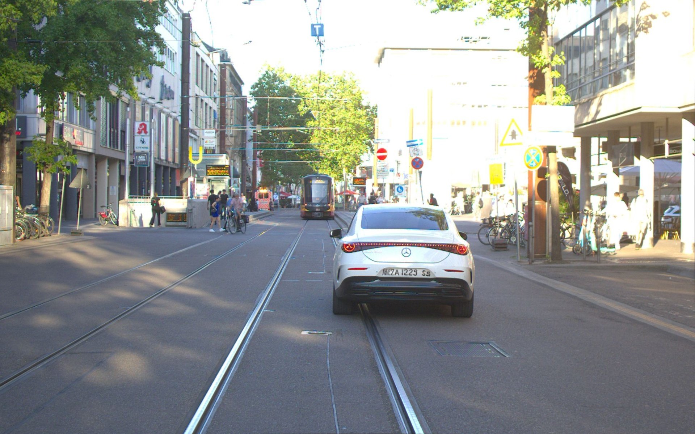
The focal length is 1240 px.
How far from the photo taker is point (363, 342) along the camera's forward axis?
13207 mm

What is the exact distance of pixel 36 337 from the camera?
1341cm

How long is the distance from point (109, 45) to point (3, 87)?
8.00m

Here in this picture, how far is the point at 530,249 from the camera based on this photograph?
125ft

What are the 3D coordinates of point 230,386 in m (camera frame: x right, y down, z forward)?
(-0.95, 1.43, 10.27)

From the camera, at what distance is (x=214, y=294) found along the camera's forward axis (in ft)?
63.6

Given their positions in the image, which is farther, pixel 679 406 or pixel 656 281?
pixel 656 281

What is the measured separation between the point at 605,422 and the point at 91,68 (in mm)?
32566

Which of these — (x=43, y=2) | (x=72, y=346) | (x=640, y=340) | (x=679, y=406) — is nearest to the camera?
(x=679, y=406)

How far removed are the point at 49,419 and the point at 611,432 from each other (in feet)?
12.5

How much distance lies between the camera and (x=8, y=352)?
12.2 m

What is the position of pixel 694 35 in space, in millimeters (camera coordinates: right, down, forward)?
(9205, -4639, 32697)

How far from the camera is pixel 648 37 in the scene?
3326cm

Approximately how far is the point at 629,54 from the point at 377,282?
2387 centimetres

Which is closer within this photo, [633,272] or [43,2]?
[633,272]

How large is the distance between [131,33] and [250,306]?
26.2 metres

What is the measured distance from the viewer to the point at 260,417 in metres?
8.66

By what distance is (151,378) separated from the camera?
10.4 metres

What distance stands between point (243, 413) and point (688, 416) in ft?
10.6

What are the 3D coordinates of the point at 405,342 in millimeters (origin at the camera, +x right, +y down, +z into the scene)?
(647, 1391, 13388)

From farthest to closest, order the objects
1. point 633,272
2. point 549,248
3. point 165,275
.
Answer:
point 549,248 → point 633,272 → point 165,275

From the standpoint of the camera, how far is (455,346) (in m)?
13.2

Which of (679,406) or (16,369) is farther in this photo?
(16,369)
